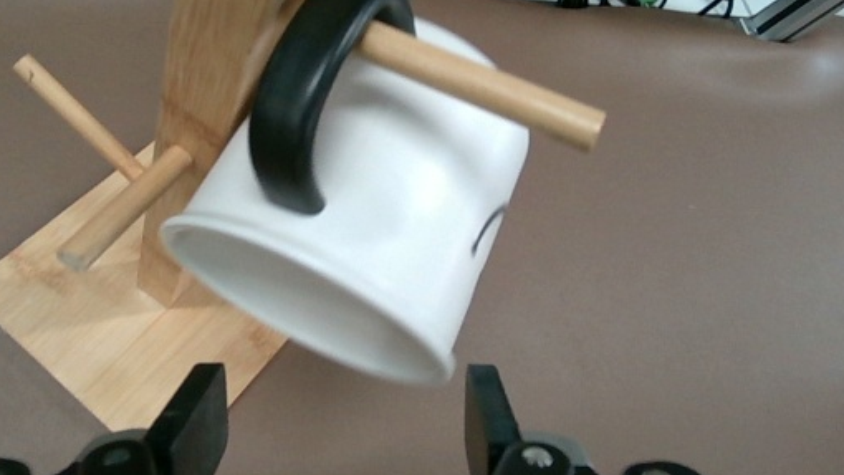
Prompt: If the peg at 489,91 is tapped gently on its right side as the camera sees it, so it shifts a bit, are the cup at 361,249 and the peg at 489,91 closer together or further apart afterwards? Return JSON.
Response: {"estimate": "closer together"}

Prompt: If a robot told to pick up whichever of the peg at 489,91 or the cup at 361,249 is on the right grabbed the wrong one, which did it grab? Return JSON.
Response: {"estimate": "the cup"}

Prompt: Calling sorted(objects, key=lambda o: o.y) on pixel coordinates with y pointing down, which is first, the cup at 361,249 or the peg at 489,91? Return JSON.
Response: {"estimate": "the peg"}

